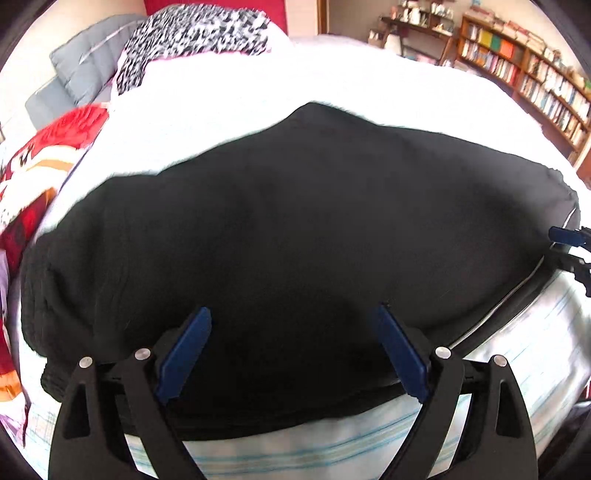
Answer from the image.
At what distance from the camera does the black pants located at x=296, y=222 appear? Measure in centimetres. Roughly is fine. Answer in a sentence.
In camera coordinates, the black pants located at x=296, y=222 has a depth of 15 centimetres.
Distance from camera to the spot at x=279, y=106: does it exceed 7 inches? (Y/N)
Y
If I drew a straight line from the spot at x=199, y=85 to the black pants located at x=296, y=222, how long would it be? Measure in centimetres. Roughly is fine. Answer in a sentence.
The distance separating the spot at x=199, y=85 and the black pants located at x=296, y=222 is roughly 41 centimetres.
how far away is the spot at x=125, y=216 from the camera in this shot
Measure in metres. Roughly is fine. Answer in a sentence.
Seen from the camera, the spot at x=125, y=216 lies at a depth of 0.14 metres.
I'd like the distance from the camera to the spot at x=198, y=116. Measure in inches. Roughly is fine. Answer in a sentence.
Along the camera's viewing axis, the spot at x=198, y=116 is 11 inches out.
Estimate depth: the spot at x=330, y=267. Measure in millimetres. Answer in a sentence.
The camera sees the spot at x=330, y=267 at a depth of 136 millimetres.
